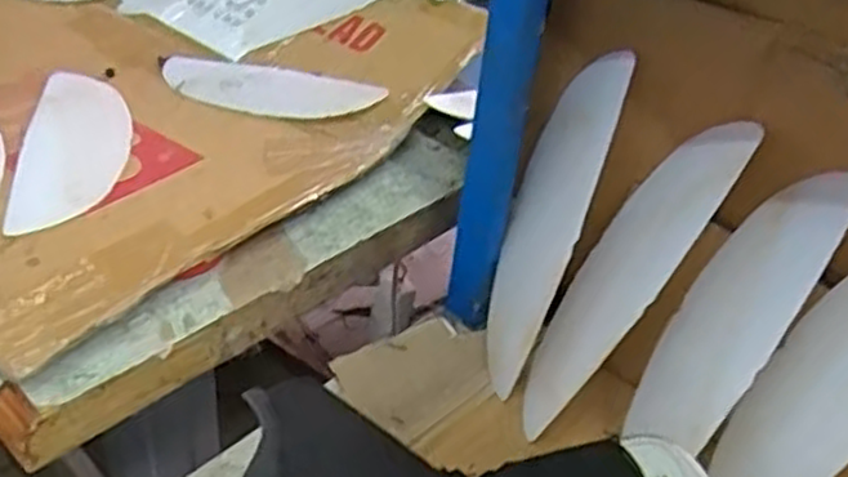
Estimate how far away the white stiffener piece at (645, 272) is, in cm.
54.2
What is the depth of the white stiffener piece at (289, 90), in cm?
72.2
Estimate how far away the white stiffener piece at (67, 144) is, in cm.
64.5
